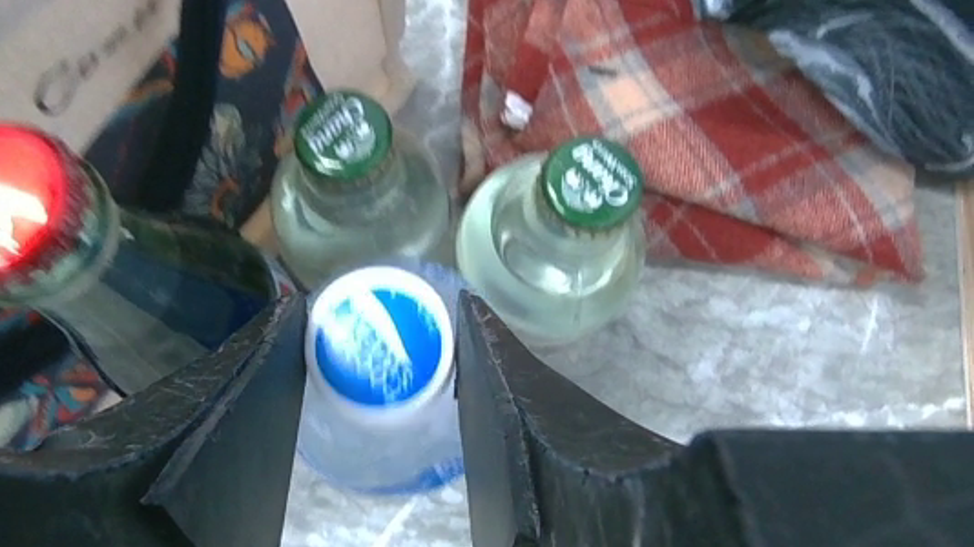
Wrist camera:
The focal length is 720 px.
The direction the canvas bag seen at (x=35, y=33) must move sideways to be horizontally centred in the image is right.
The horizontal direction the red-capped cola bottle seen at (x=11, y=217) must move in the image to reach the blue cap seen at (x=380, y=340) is right.
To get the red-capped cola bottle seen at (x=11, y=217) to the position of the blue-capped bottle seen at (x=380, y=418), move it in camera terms 5.4 cm right, 3.7 cm down and 2.7 cm forward.
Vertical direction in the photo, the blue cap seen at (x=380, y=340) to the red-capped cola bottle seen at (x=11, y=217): up.
